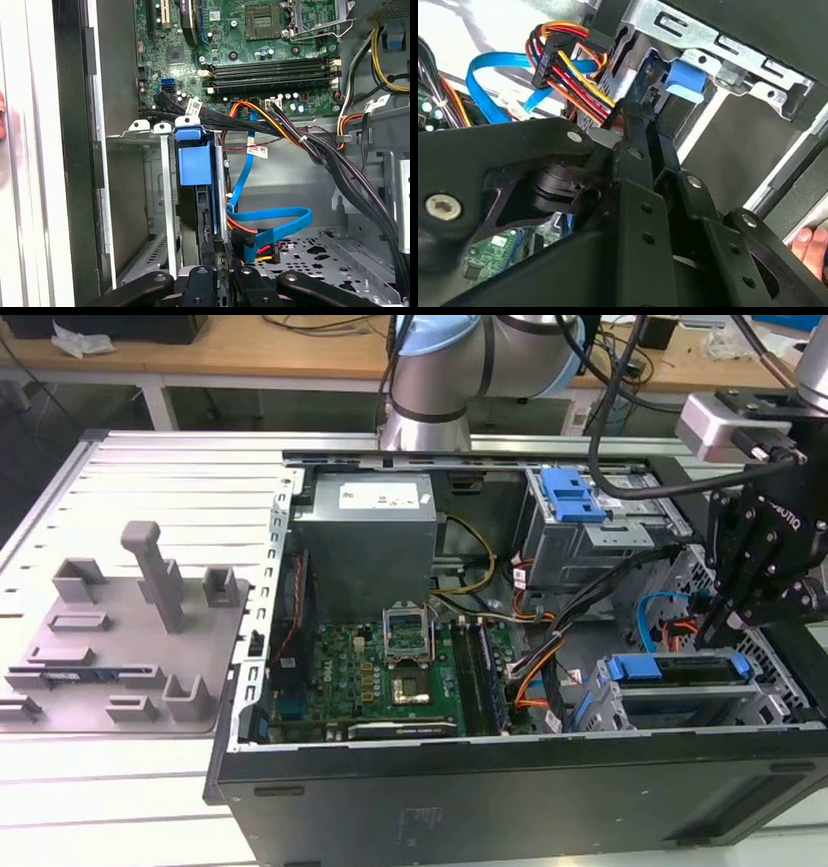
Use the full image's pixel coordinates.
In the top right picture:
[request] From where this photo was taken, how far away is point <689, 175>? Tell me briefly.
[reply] Point <689, 175> appears at a camera distance of 13 centimeters.
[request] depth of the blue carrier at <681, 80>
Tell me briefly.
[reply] Relative to the camera, the blue carrier at <681, 80> sits at a depth of 16 centimeters.
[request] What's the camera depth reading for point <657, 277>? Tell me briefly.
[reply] Measured from the camera, point <657, 277> is 7 centimeters away.
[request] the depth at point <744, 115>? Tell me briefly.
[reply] The range from the camera to point <744, 115> is 25 centimeters.
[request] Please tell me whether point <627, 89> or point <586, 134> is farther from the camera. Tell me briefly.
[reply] From the camera's viewpoint, the farther of point <627, 89> and point <586, 134> is point <627, 89>.
